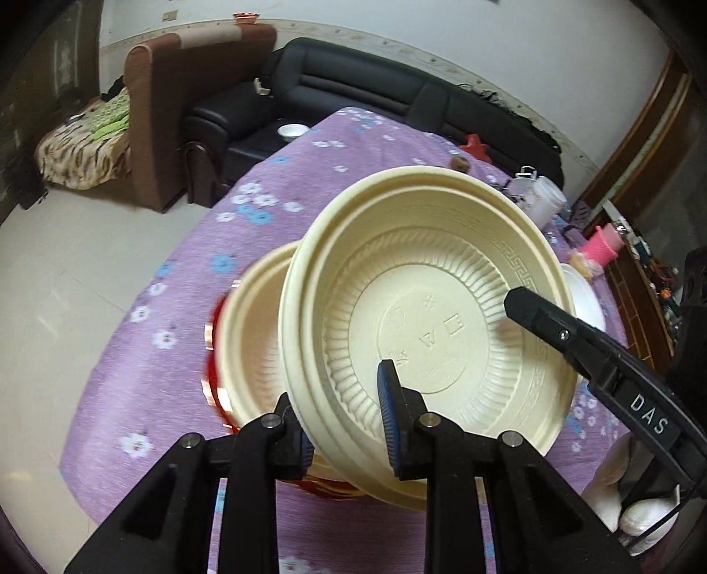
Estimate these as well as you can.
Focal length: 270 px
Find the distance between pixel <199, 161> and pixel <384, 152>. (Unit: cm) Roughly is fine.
104 cm
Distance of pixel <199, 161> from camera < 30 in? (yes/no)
No
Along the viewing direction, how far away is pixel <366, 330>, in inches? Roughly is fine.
5 in
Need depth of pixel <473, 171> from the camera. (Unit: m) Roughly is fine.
0.55 m
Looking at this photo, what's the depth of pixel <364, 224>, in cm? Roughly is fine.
11 cm
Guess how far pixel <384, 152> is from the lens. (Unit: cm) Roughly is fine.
47 cm
